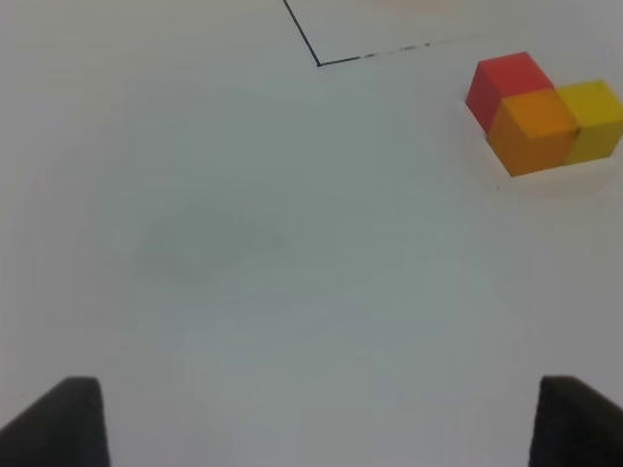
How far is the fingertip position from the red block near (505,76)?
40.5 centimeters

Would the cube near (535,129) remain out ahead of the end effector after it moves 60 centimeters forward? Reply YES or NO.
NO

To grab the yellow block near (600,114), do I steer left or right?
right

